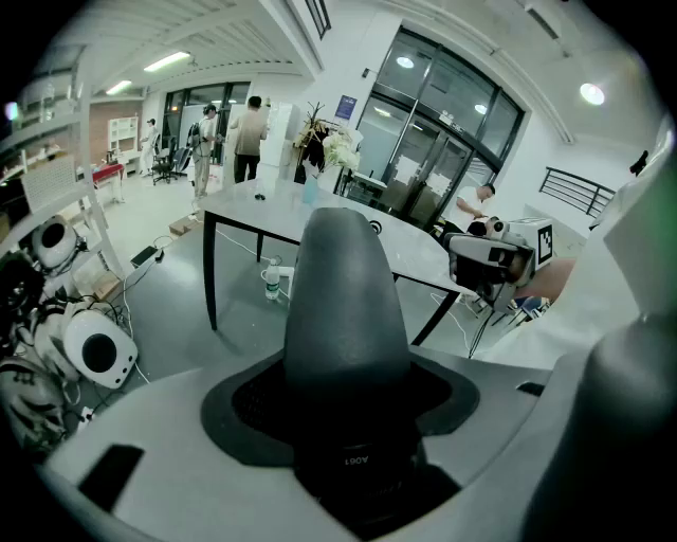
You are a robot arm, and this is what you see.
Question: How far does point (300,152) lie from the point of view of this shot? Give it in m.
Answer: Roughly 2.515 m

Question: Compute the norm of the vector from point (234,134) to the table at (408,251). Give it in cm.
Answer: Roughly 379.8 cm

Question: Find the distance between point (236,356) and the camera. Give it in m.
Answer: Roughly 0.718 m

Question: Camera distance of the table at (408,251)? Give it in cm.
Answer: Roughly 61.7 cm

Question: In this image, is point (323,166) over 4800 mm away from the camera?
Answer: No

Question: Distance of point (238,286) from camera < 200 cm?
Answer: Yes

